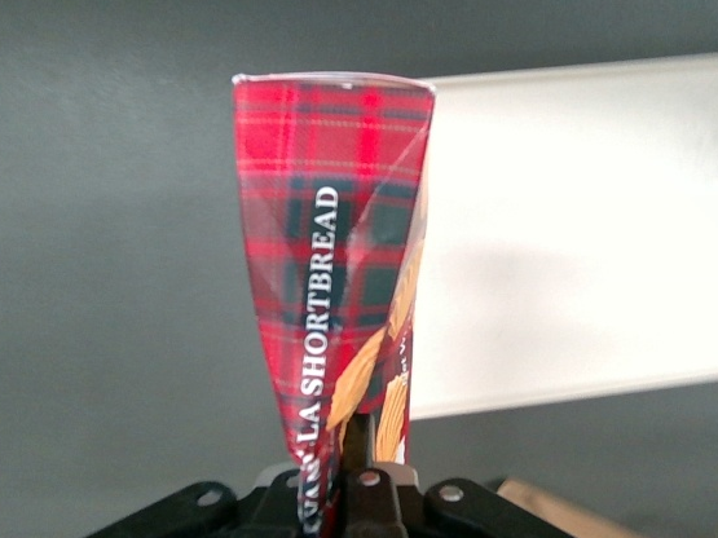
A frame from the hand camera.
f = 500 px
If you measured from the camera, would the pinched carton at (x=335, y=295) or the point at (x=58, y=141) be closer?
The pinched carton at (x=335, y=295).
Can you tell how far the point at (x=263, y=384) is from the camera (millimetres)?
415 millimetres.
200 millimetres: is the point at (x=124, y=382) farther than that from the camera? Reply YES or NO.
YES.
